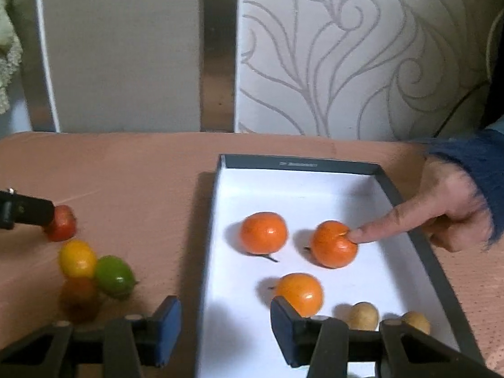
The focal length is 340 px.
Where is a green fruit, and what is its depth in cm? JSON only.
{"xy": [113, 275], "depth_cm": 23.2}
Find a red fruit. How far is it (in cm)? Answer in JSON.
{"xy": [62, 228], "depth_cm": 28.1}
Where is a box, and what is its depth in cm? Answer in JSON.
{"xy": [399, 275], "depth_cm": 26.1}
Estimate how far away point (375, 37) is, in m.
0.47
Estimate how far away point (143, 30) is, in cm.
45.5
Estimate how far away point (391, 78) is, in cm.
51.6
